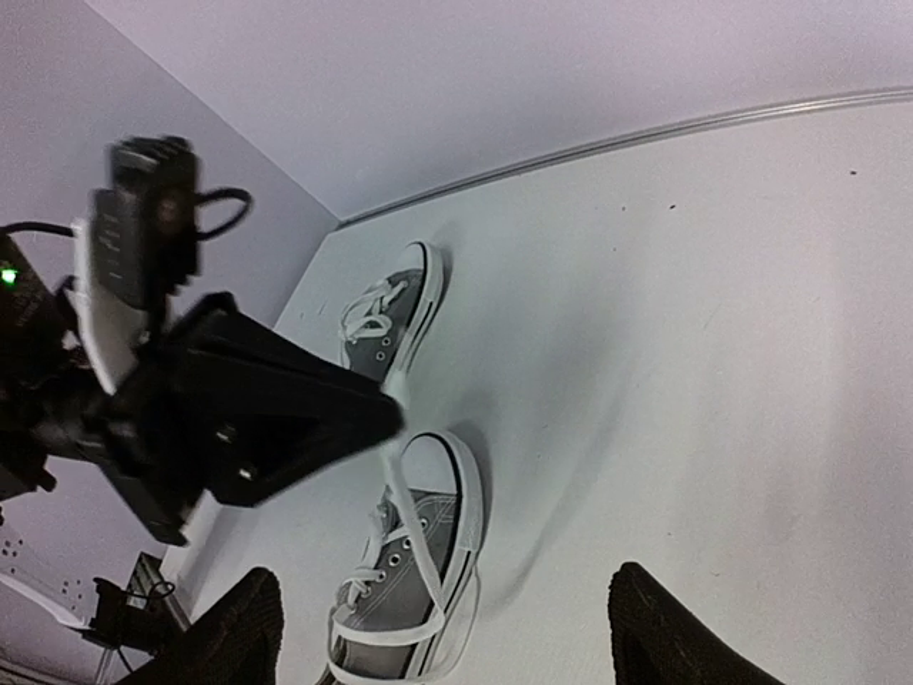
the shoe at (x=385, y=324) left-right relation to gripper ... Left.
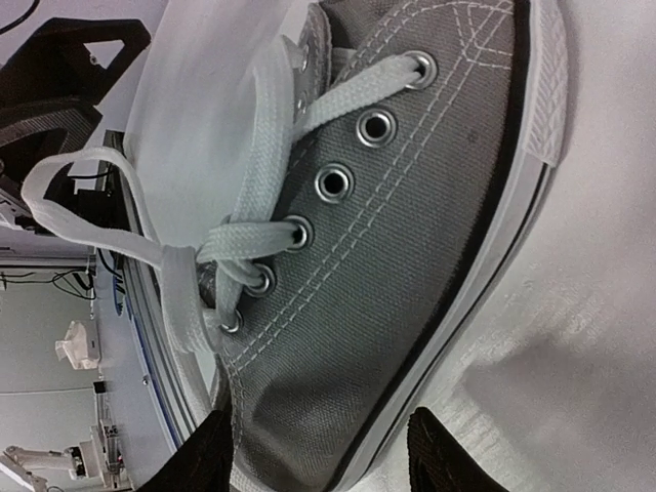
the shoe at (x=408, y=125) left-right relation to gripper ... Right.
